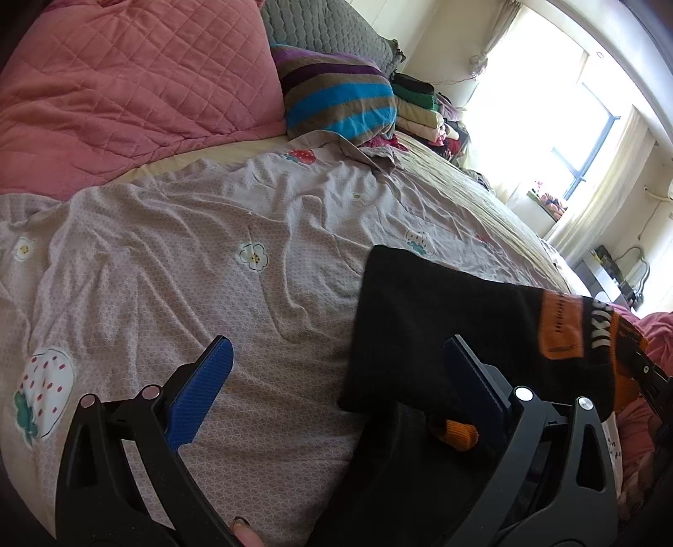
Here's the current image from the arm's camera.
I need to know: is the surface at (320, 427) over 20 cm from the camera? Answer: No
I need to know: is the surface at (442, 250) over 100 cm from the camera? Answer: No
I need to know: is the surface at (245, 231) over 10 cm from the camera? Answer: Yes
